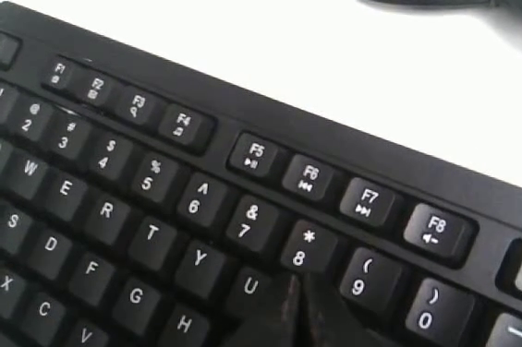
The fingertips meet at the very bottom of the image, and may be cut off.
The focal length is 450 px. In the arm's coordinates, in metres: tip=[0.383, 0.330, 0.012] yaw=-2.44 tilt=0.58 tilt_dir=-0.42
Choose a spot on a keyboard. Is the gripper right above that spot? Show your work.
Keyboard: at (163, 188)
Spot straight below the gripper: (307, 328)
Gap right in the picture ≈ -0.048 m
Gap up in the picture ≈ 0.042 m
Picture right, in the arm's axes = (cos(yaw), sin(yaw)) = (cos(-2.44), sin(-2.44)) = (-0.764, -0.645)
Picture up, in the arm's axes = (-sin(yaw), cos(yaw)) = (0.645, -0.764)
Move = gap right · picture right + gap up · picture up = -0.048 · (-0.764, -0.645) + 0.042 · (0.645, -0.764) = (0.064, -0.001) m
Goal = tip + move = (0.383, 0.330) + (0.064, -0.001) = (0.447, 0.329) m
Distance to move = √(0.064² + (-0.001)²) = 0.064 m
Lined up (within 0.02 m)? 0.064 ≥ 0.02, so no
